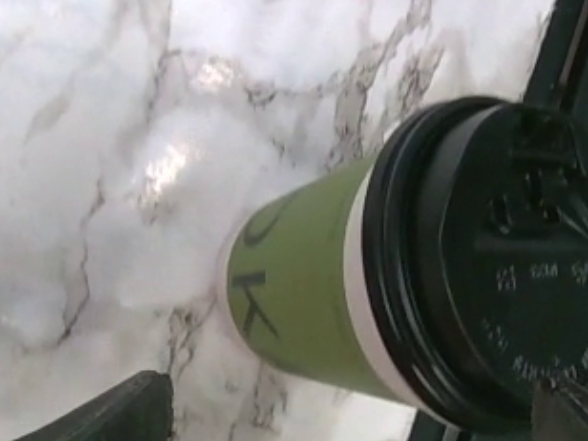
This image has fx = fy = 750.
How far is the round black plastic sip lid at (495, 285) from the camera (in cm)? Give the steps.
Real size ≈ 7.9 cm
Opposite edges: (495, 102), (495, 428)
Apparent size = 428 − 102 = 326 px
Depth = focal length × real size ÷ apparent size = 750 × 7.9 ÷ 326 = 18.2 cm
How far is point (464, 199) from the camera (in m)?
0.170
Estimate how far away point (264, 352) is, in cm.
25.7
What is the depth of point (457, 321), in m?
0.166
